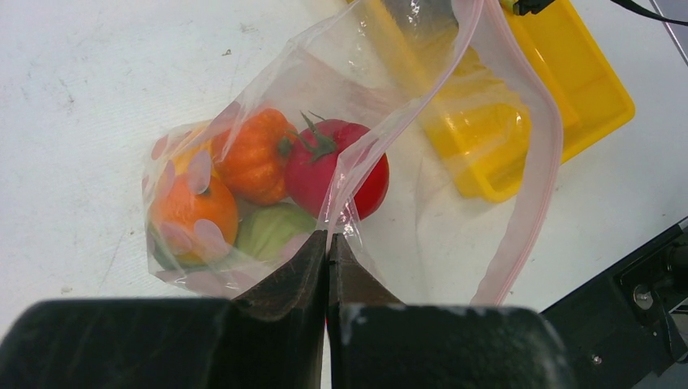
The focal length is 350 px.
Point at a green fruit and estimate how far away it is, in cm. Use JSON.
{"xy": [280, 220], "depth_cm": 26.0}
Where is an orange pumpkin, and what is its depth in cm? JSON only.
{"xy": [249, 168], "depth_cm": 25.4}
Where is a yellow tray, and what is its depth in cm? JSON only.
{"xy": [560, 49], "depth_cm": 45.4}
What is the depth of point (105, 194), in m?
0.333
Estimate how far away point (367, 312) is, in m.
0.032
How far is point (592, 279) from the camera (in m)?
0.432
